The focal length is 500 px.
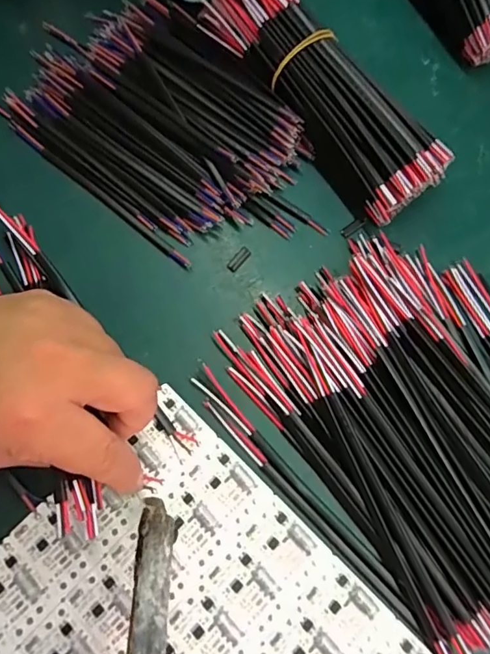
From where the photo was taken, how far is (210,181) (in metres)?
0.285

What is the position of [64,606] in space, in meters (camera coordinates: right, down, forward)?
(-0.084, 0.129, 0.239)

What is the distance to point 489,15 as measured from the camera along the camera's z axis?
0.979 feet

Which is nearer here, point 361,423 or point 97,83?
point 361,423

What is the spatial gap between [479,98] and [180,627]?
0.357 m

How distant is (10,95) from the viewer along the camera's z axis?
0.302 meters

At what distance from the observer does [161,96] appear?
29.8 centimetres

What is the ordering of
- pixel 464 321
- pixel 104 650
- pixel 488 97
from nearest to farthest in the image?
1. pixel 104 650
2. pixel 464 321
3. pixel 488 97

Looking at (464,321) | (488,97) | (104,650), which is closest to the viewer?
(104,650)

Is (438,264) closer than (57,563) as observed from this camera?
No

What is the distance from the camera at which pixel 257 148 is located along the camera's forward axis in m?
0.293

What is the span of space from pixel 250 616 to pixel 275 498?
5.3cm

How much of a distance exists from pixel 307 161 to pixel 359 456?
17.5cm

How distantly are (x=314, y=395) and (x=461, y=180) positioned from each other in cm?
16.9

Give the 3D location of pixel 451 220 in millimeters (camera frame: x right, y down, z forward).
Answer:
(127, -66, 299)

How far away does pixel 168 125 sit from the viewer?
292mm

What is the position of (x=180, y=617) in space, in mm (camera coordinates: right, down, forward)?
(-30, 135, 240)

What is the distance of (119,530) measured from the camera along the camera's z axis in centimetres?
24.9

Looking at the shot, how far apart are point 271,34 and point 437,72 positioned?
122 millimetres

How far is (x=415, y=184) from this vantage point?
0.886 feet

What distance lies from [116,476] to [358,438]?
11.8cm

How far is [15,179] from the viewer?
0.295m
